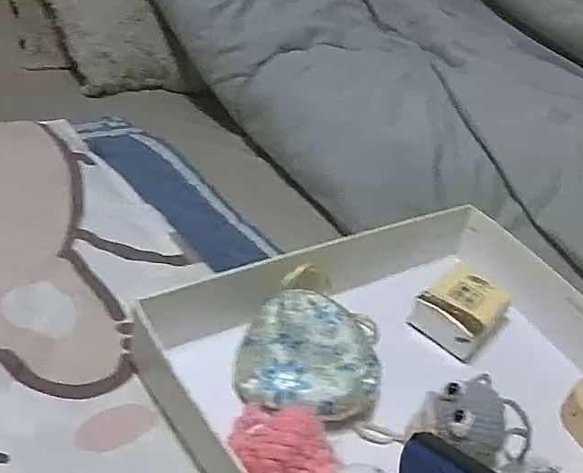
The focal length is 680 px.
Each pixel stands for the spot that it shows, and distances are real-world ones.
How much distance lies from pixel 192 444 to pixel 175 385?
3.6 cm

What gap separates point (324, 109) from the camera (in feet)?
2.17

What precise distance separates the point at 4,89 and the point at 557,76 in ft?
2.10

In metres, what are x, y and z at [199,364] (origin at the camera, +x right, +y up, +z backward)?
(-0.057, -0.081, -0.420)

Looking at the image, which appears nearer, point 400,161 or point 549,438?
point 549,438

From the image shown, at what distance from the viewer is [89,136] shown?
25.57 inches

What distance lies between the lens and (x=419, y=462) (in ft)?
0.43

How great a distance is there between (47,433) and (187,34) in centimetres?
53.1

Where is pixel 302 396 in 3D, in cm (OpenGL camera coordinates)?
(0.8, -9.2, -38.7)

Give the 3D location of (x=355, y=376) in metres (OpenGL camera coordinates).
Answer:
(0.040, -0.083, -0.401)

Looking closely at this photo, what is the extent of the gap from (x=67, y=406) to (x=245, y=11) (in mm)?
512

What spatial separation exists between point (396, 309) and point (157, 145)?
0.944 feet

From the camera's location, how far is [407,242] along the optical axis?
0.53 meters

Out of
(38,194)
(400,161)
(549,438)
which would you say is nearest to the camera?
(549,438)

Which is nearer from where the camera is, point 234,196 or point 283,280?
point 283,280

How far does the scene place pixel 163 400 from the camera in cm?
37.9

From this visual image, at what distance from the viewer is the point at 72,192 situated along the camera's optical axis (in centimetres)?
53.6

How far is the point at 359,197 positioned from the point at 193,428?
0.33 m

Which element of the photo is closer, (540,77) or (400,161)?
(400,161)

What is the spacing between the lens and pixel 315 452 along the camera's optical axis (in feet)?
1.09

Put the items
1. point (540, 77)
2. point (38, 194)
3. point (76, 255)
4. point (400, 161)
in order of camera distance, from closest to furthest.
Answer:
1. point (76, 255)
2. point (38, 194)
3. point (400, 161)
4. point (540, 77)

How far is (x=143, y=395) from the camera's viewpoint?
0.39m

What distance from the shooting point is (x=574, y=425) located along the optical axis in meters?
0.43
